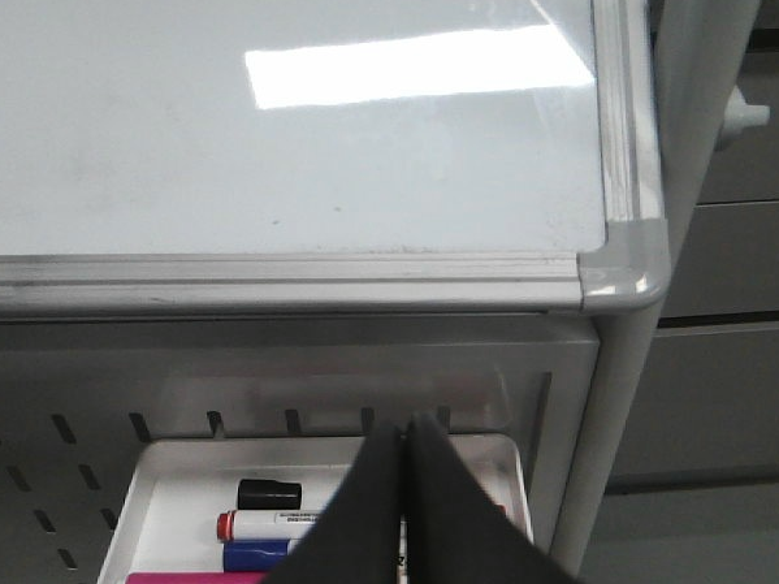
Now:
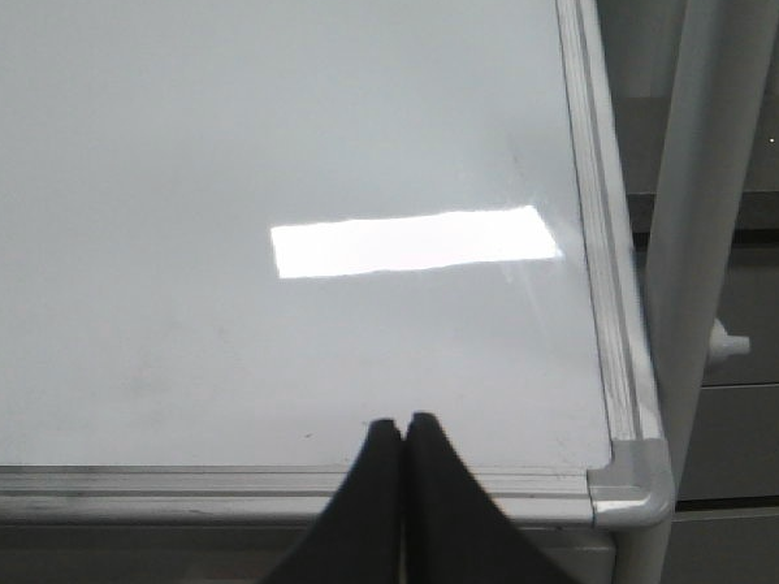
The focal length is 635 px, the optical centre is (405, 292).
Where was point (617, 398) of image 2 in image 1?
[616, 177]
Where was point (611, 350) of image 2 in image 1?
[614, 124]
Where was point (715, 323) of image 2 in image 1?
[734, 91]
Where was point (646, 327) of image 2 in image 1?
[655, 97]
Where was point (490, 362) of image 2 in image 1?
[478, 141]
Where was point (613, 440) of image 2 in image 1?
[608, 221]
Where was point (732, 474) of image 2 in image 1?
[709, 295]
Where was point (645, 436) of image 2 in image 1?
[644, 216]
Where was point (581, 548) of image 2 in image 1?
[565, 341]
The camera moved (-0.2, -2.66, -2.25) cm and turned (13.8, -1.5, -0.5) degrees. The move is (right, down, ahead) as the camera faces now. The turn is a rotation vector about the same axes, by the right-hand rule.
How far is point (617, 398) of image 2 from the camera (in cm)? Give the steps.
Match in image 1: (616, 177)
Lens distortion: small
Corrected for the turn = (616, 177) rotated by (-13.8, 1.5, 0.5) degrees = (632, 333)
Shift in y = 333 - 398 = -65 px
Pixels from centre = 333 - 292 = 41 px
Depth = (focal length * move down - pixels from centre * move ahead) / shift = (635 * (-2.66) - 41 * (-2.25)) / (-65) = (-1689.1 - (-92.25)) / (-65) = -1596.85 / (-65) = 24.6 cm
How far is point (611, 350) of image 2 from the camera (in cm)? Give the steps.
Match in image 1: (614, 124)
Lens distortion: small
Corrected for the turn = (614, 124) rotated by (-13.8, 1.5, 0.5) degrees = (626, 282)
Shift in y = 282 - 350 = -68 px
Pixels from centre = 282 - 292 = -10 px
Depth = (focal length * move down - pixels from centre * move ahead) / shift = (635 * (-2.66) - (-10) * (-2.25)) / (-68) = (-1689.1 - 22.5) / (-68) = -1711.6 / (-68) = 25.2 cm
